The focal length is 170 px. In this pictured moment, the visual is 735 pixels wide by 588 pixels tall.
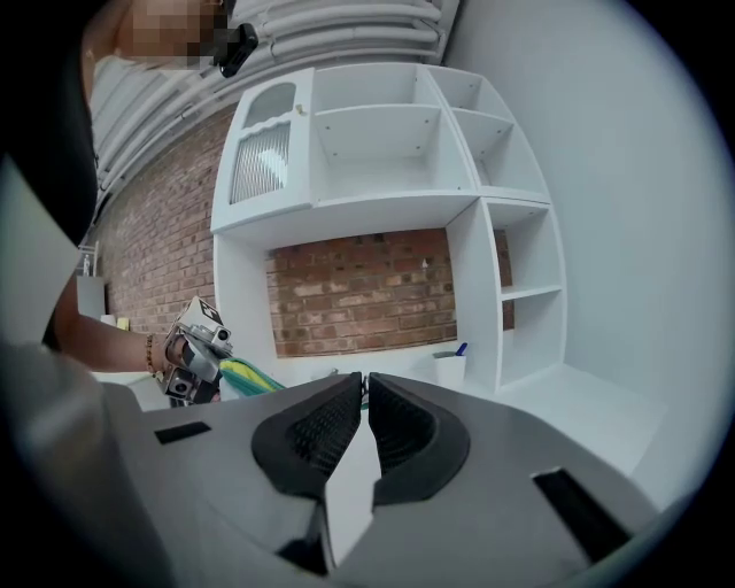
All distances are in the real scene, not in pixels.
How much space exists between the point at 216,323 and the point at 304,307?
0.449 metres

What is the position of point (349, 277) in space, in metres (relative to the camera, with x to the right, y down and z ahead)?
(-0.072, -0.050, 0.683)

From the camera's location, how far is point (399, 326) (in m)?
0.682

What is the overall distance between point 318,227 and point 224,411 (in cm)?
51.3

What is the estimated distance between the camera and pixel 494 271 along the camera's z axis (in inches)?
14.17

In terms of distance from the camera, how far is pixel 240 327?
444 mm

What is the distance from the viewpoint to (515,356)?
501 millimetres

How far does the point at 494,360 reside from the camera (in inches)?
14.51

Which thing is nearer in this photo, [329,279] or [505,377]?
[505,377]

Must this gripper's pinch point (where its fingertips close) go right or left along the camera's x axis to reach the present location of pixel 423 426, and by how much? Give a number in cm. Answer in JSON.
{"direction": "right", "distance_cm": 3.0}

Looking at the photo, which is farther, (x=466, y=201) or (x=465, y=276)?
(x=465, y=276)

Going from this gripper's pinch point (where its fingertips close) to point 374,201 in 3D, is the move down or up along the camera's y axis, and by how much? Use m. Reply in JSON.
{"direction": "up", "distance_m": 0.258}

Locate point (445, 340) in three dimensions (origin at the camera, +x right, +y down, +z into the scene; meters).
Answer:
(0.326, 0.214, 0.679)

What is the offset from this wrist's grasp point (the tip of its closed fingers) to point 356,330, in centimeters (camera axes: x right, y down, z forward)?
(-3.8, 10.9, 57.6)

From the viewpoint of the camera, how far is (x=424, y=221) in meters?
0.527

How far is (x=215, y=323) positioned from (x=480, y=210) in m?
0.616

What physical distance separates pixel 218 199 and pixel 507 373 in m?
0.981

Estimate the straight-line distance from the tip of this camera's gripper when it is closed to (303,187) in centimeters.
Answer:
40.2

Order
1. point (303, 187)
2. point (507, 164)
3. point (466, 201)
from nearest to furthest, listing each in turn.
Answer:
point (303, 187), point (466, 201), point (507, 164)

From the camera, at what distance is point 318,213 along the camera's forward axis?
1.309 ft

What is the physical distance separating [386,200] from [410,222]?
18.2 centimetres

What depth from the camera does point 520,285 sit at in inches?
21.18

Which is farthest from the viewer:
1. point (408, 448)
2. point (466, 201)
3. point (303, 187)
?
point (466, 201)

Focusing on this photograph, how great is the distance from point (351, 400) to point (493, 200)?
0.517m

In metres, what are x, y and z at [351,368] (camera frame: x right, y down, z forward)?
(-0.057, 0.283, 0.592)

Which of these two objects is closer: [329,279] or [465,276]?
[465,276]

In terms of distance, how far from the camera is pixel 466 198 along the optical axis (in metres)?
0.372
